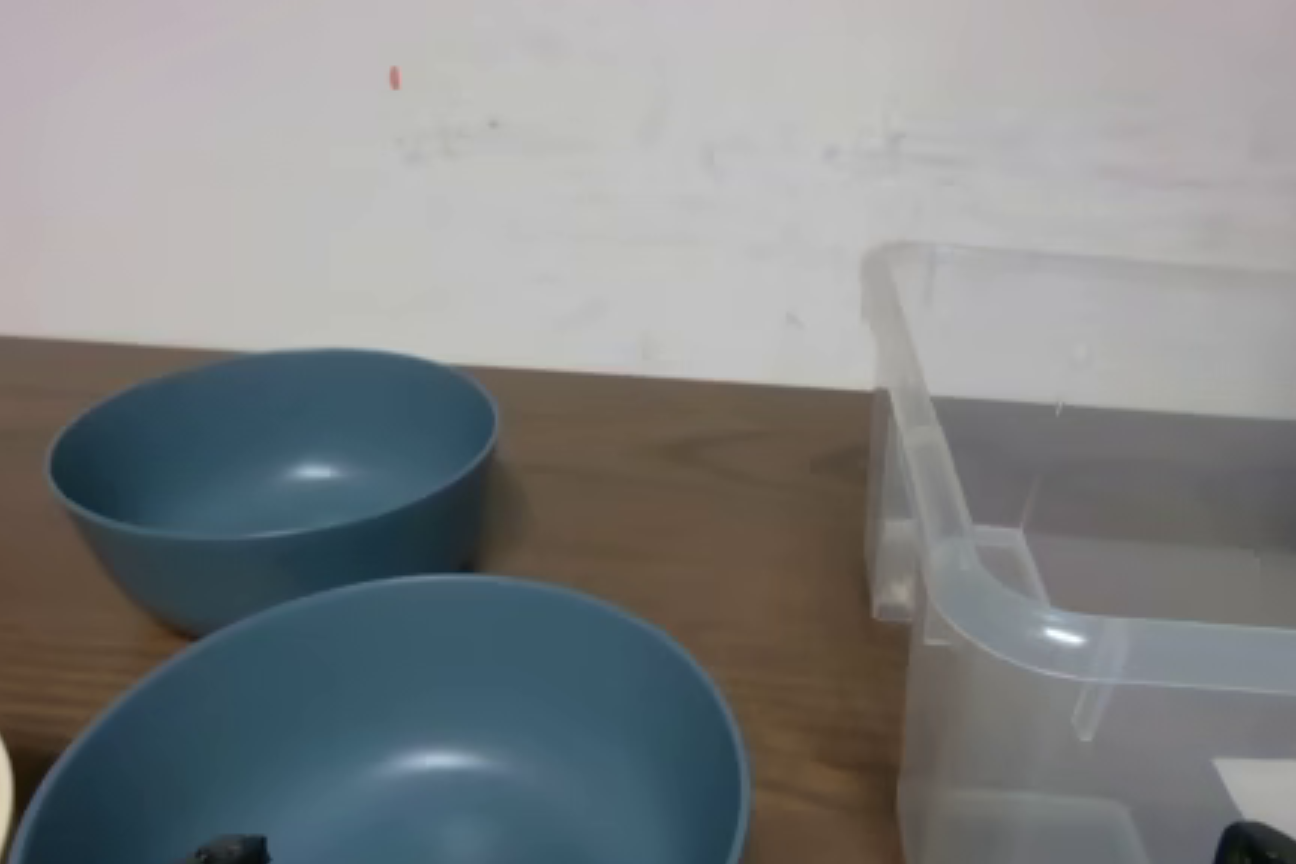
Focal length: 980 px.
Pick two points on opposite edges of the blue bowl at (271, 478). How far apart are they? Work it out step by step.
Real span ~ 15.6 cm
Opposite edges: (78, 530), (497, 425)
Span in the image = sqrt((497 - 78)**2 + (530 - 425)**2) = 432 px
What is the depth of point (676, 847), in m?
0.277
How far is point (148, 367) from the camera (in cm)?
58.6
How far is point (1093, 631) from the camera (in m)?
0.189
